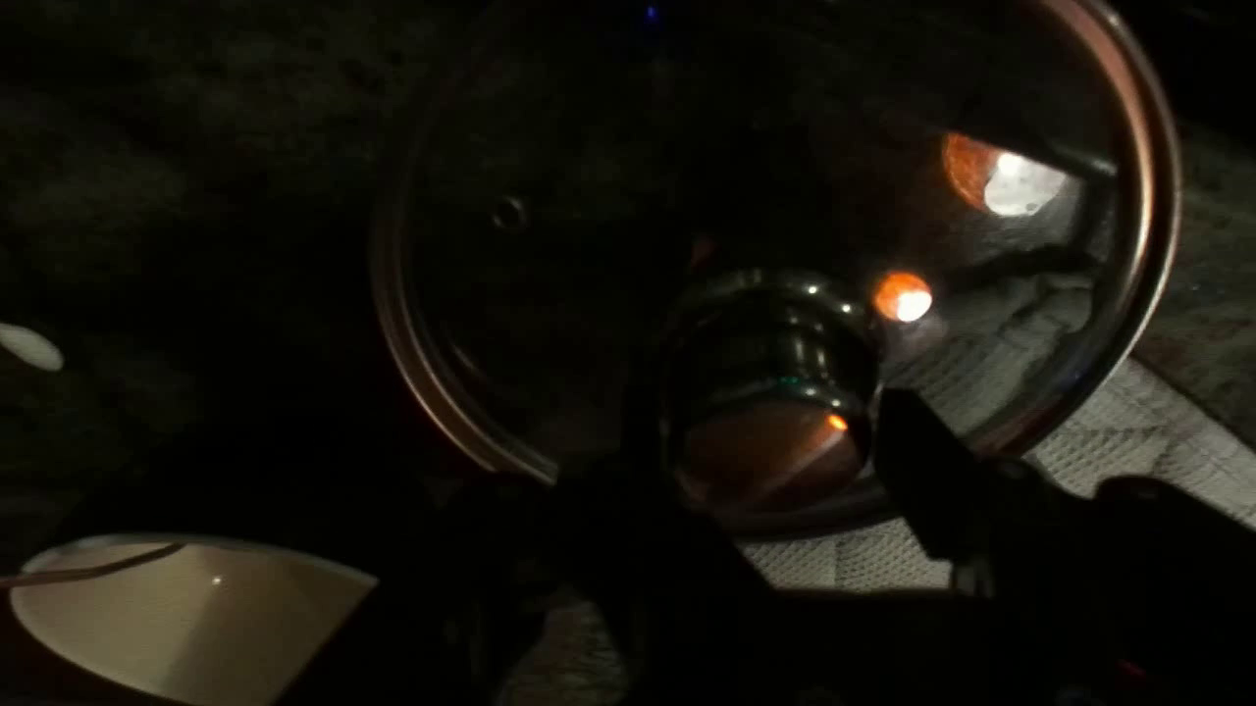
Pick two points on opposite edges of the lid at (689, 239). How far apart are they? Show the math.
Real size ≈ 19.0 cm
Edges: (376, 239), (1173, 239)
Size in pixels = 1173 − 376 = 797 px
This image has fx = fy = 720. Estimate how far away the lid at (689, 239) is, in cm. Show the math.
Depth = focal length × real size / size in pixels = 720 × 19.0 / 797 = 17.2 cm
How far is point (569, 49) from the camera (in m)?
0.154
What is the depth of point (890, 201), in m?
0.172
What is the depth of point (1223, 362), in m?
0.218
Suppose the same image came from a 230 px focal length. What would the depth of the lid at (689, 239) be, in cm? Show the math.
Depth = focal length × real size / size in pixels = 230 × 19.0 / 797 = 5.5 cm
